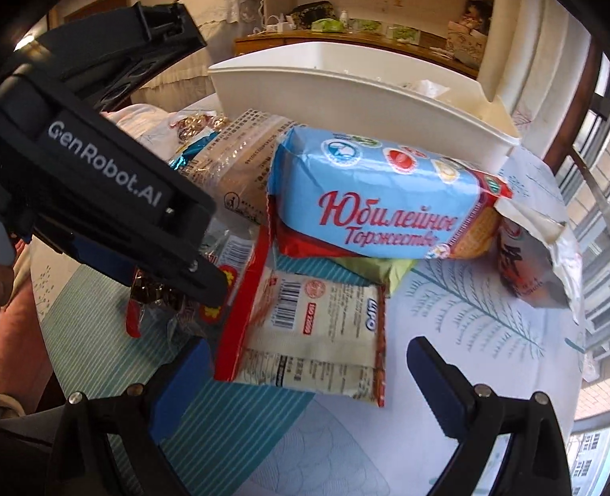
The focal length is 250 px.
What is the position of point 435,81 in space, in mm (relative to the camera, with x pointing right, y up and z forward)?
(199, 263, 273)

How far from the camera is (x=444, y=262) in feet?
0.512

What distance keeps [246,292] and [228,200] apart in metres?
0.055

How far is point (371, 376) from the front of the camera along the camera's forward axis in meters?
0.103

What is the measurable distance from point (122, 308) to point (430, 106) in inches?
10.26

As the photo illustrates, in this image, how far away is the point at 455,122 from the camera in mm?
127

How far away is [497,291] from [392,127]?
0.488 ft

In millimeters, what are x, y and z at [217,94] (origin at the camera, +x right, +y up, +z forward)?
(-101, 182, 231)

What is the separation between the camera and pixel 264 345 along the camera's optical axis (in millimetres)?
113

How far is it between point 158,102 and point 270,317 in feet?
6.931

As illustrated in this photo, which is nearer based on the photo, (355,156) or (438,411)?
(438,411)

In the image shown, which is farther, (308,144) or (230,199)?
(230,199)

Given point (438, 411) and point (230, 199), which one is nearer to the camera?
point (438, 411)

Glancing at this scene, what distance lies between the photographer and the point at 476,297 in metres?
0.139

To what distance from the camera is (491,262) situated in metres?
0.155

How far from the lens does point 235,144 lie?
0.491ft

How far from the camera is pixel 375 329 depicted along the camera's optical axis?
4.55 inches
